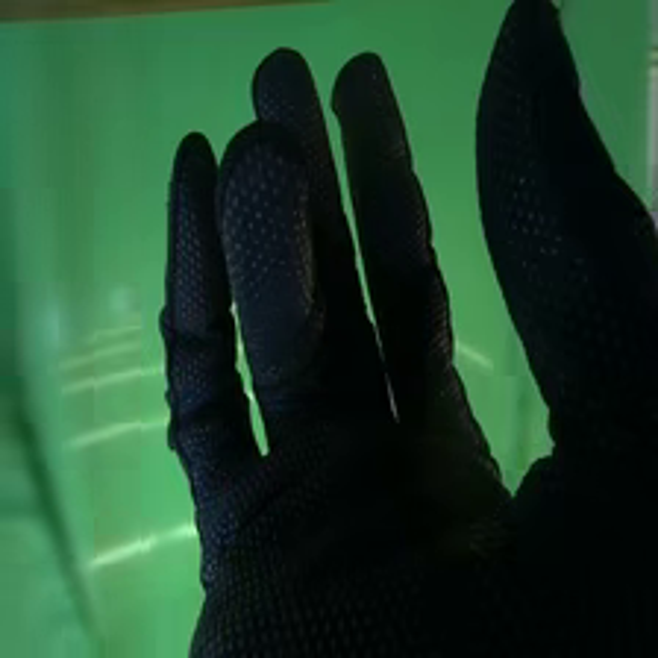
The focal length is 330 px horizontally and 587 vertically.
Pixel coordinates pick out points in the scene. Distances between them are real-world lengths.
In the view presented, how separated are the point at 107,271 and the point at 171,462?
266 mm

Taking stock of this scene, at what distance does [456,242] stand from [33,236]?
0.895 m

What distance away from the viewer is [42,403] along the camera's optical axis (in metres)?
0.668

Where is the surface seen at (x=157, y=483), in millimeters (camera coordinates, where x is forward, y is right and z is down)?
(742, -394, 199)

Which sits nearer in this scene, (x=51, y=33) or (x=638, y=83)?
(x=51, y=33)

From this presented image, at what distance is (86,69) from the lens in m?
0.622

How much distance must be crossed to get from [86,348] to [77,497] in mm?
186

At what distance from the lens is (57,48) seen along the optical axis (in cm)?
60.9

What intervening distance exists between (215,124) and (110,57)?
199mm

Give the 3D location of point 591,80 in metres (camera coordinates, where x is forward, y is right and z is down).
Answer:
(0.772, 0.609, -0.324)

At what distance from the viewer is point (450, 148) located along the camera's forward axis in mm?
755

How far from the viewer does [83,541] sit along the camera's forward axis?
2.335ft

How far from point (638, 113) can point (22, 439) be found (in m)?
1.467

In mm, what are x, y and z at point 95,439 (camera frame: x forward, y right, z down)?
(700, -504, 136)

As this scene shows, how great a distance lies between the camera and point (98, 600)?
73.1 centimetres

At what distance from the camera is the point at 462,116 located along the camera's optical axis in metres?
0.754

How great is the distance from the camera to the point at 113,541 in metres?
0.729

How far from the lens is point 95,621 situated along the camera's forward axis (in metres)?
0.732

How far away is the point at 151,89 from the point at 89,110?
0.114 metres
